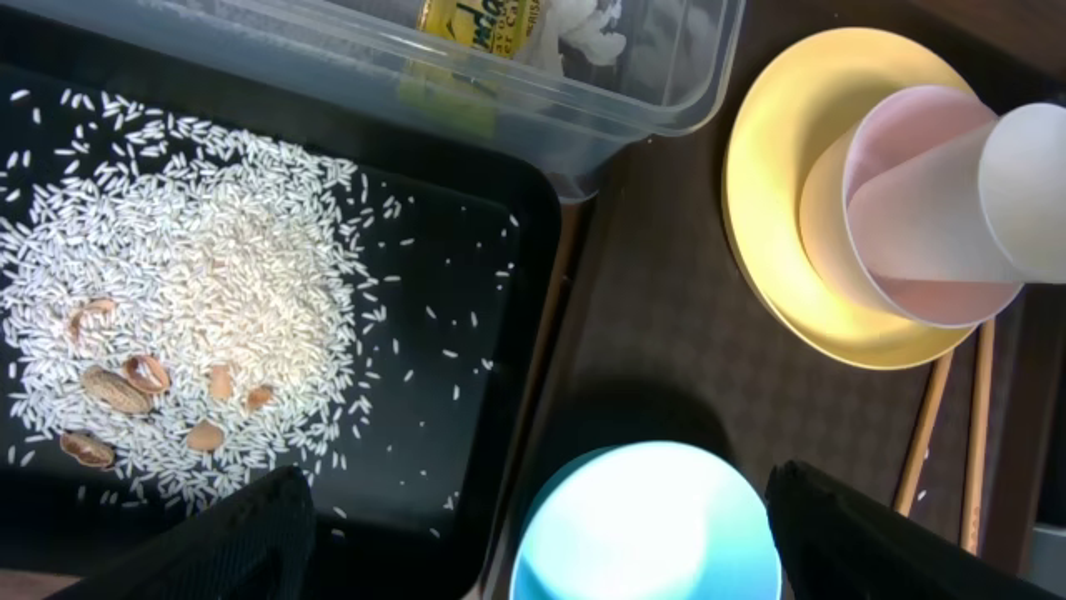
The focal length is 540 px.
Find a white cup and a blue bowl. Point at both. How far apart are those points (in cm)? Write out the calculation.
White cup: pixel (1033, 184), depth ≈ 22.7 cm
Blue bowl: pixel (650, 525), depth ≈ 26.4 cm
Gap in the image plane ≈ 22.2 cm
Depth gap = 26.4 - 22.7 = 3.7 cm
Total distance = √(gap in the image plane² + depth gap²) = √(22.2² + 3.7²) = 22.5 cm
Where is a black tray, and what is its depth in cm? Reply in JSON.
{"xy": [482, 250], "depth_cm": 26.0}
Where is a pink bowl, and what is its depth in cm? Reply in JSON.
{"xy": [873, 157], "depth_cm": 28.7}
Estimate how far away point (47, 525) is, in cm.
21.5
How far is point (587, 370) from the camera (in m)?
0.266
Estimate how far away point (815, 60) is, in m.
0.293
